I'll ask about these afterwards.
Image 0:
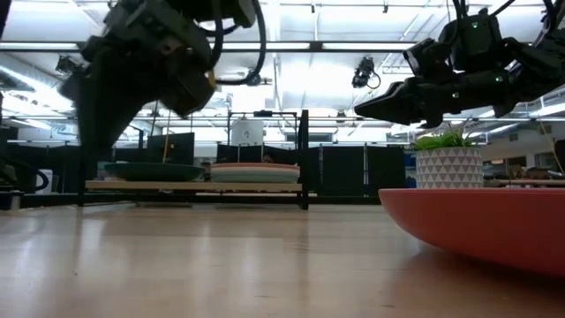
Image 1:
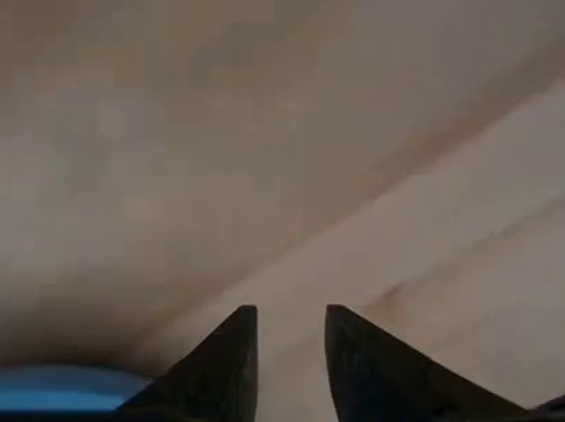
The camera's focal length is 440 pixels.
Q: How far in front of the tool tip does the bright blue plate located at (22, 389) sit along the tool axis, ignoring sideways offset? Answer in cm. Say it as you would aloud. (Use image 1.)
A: three centimetres
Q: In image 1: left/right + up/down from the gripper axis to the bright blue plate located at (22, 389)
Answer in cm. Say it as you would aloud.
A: left: nine centimetres and down: four centimetres
